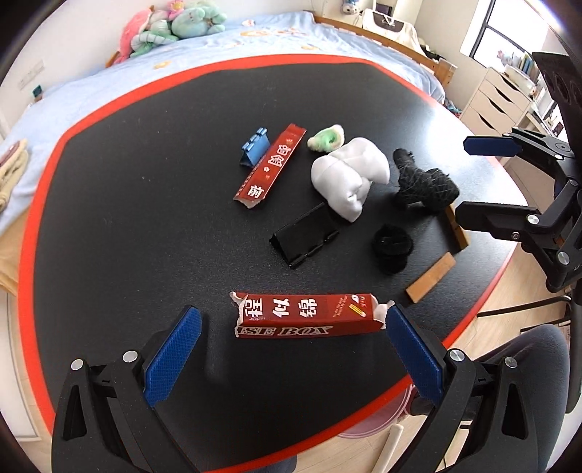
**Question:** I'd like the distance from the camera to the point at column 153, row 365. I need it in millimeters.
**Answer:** Maybe 62 mm.

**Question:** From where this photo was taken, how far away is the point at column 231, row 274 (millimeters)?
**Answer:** It's about 135 mm away.

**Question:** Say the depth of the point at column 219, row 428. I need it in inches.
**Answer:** Somewhere near 3.6 in.

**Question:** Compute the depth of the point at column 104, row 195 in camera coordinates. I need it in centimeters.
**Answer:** Somewhere near 15.1 cm.

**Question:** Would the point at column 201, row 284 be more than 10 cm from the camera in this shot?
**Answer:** Yes

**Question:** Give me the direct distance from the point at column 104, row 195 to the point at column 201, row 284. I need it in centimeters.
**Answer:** Approximately 14.2 cm.

